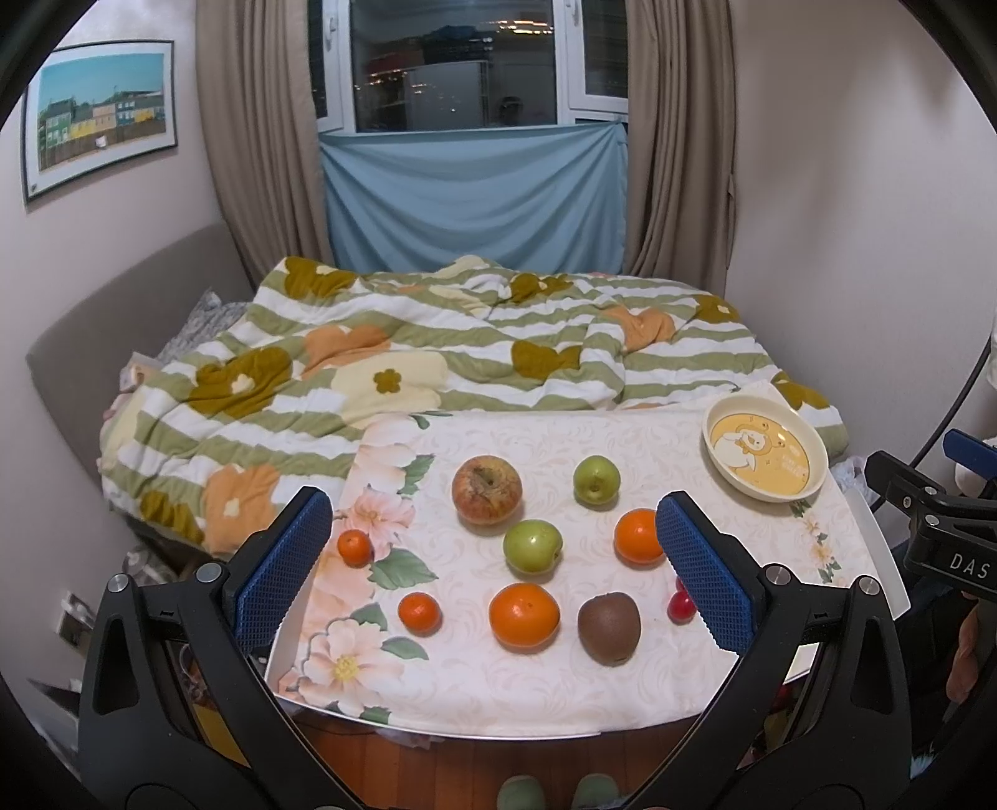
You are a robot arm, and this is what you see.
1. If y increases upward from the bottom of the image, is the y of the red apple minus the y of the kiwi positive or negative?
positive
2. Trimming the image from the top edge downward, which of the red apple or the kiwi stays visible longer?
the kiwi
